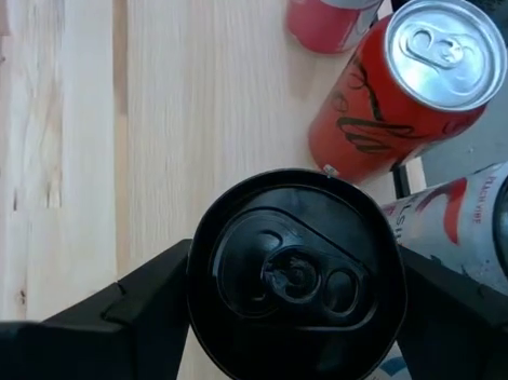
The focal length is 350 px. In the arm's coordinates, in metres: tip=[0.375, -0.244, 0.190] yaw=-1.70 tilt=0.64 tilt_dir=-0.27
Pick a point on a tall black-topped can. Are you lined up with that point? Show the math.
Tall black-topped can: pixel (295, 274)
Where the gripper would land if lowered straight down: (288, 255)
Error right in the image: about -0.002 m
Error up in the image: about -0.006 m
Image right, in the arm's axes = (cos(yaw), sin(yaw)) = (cos(-1.70), sin(-1.70)) = (-0.129, -0.992)
Image up, in the arm's axes = (-sin(yaw), cos(yaw)) = (0.992, -0.129)
Move = error right * image right + error up * image up = -0.002 * (-0.129, -0.992) + (-0.006) * (0.992, -0.129) = (-0.006, 0.003) m
Goal = tip + move = (0.375, -0.244) + (-0.006, 0.003) = (0.369, -0.241) m
Distance to move = sqrt((-0.006)^2 + 0.003^2) = 0.007 m
Lined up (within 0.02 m)? 0.007 < 0.02, so yes
